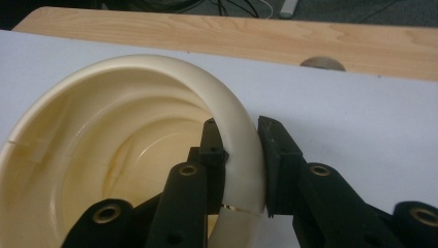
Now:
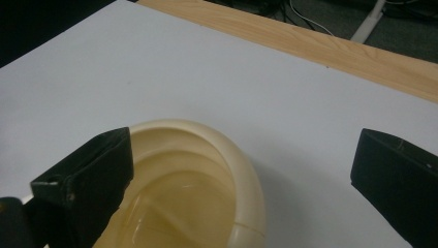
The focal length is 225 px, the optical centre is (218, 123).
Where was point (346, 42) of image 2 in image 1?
[217, 19]
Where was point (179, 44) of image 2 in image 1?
[49, 66]
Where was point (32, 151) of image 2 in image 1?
out of view
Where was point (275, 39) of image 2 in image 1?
[151, 34]
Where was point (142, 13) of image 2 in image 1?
[13, 40]
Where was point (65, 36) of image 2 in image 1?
out of view
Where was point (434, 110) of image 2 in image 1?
[280, 71]
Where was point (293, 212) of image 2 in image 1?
hidden
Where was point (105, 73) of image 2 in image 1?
out of view
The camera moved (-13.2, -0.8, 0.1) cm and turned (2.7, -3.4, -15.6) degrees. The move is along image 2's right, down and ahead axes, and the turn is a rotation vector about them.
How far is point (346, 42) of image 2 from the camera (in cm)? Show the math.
In image 1: (217, 19)
Lens distortion: small
Without the rotation = (217, 19) rotated by (-2.7, 3.4, 15.6) degrees = (256, 36)
Shift in x = 256 - 346 = -90 px
Pixels from centre = 256 - 218 = 38 px
Depth = (focal length · move right - pixels from centre · move ahead) / shift = (225 · (-13.2) - 38 · 0.1) / (-90) = (-2970 - 3.8) / (-90) = -2973.8 / (-90) = 33.0 cm
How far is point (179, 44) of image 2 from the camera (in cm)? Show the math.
In image 1: (49, 66)
Lens distortion: small
Without the rotation = (49, 66) rotated by (-2.7, 3.4, 15.6) degrees = (90, 40)
Shift in x = 90 - 179 = -89 px
Pixels from centre = 90 - 218 = -128 px
Depth = (focal length · move right - pixels from centre · move ahead) / shift = (225 · (-13.2) - (-128) · 0.1) / (-89) = (-2970 - (-12.8)) / (-89) = -2957.2 / (-89) = 33.2 cm
